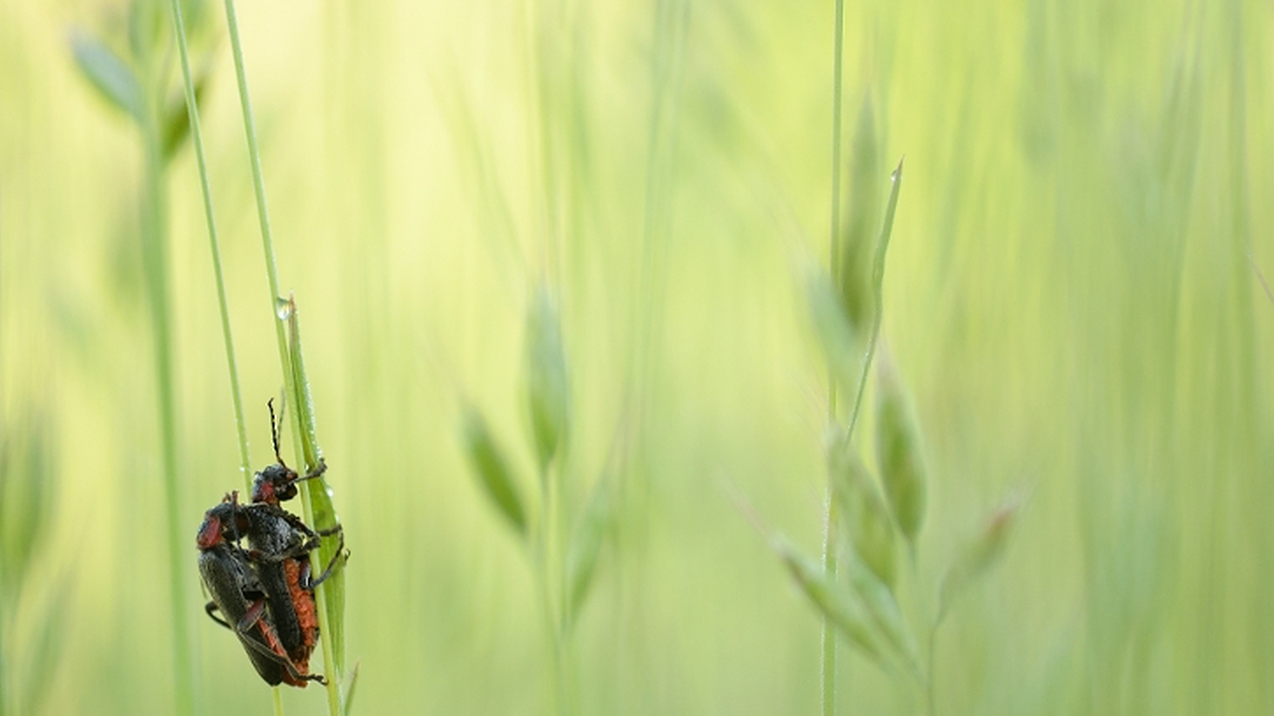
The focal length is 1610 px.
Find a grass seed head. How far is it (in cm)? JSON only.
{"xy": [900, 451], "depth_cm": 11.4}
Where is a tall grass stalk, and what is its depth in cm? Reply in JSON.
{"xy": [171, 514], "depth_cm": 11.9}
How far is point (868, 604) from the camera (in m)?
0.110
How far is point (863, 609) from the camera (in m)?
0.110
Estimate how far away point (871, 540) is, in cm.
11.1
